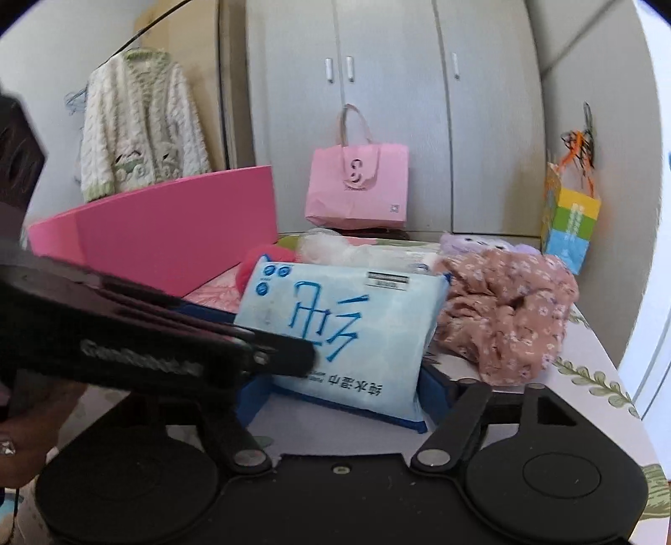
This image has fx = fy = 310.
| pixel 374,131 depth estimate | 93.6 centimetres |
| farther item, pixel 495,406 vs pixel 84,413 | pixel 84,413 |
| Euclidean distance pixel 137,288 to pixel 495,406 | 16.7 centimetres |
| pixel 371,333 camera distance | 14.2 centimetres |
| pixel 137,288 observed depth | 13.9 centimetres |
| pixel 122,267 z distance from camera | 20.7 centimetres |
